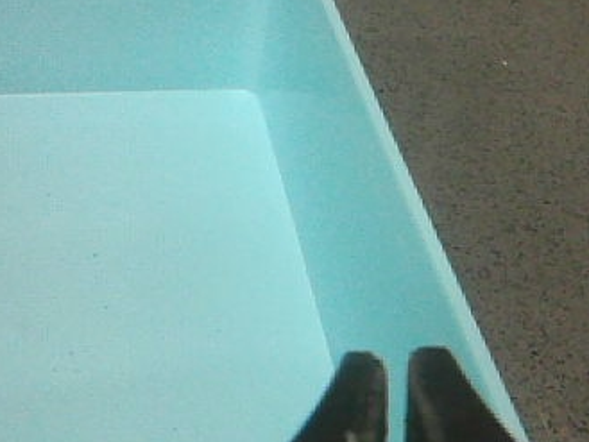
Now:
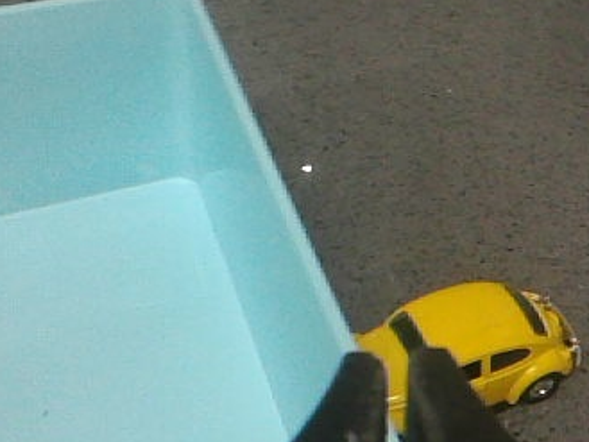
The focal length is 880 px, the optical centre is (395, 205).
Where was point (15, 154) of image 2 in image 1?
[94, 33]
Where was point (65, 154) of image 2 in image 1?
[140, 43]
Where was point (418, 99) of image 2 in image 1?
[473, 65]
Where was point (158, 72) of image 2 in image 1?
out of view
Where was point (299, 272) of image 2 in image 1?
[365, 133]
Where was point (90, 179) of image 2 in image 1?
[157, 74]
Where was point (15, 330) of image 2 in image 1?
[70, 190]
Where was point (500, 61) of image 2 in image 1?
[555, 46]
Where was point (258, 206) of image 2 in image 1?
[328, 86]
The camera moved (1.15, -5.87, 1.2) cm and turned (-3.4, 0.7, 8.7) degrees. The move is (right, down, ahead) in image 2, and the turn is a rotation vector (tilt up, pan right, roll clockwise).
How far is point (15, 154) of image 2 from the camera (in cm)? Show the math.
Match in image 1: (94, 33)
Lens distortion: small
With the camera's turn undone = (94, 33) rotated by (3.4, -0.7, -8.7) degrees = (51, 27)
Shift in y = 27 − 154 = -127 px
Pixels from centre = 27 − 205 = -178 px
Depth = (focal length × move down − pixels from centre × move ahead) ÷ shift = (880 × (-5.87) − (-178) × 1.2) ÷ (-127) = (-5165.6 − (-213.6)) ÷ (-127) = -4952 ÷ (-127) = 39.0 cm
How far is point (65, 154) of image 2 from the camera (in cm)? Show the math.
Match in image 1: (140, 43)
Lens distortion: small
With the camera's turn undone = (140, 43) rotated by (3.4, -0.7, -8.7) degrees = (99, 30)
Shift in y = 30 − 154 = -124 px
Pixels from centre = 30 − 205 = -175 px
Depth = (focal length × move down − pixels from centre × move ahead) ÷ shift = (880 × (-5.87) − (-175) × 1.2) ÷ (-124) = (-5165.6 − (-210)) ÷ (-124) = -4955.6 ÷ (-124) = 40.0 cm
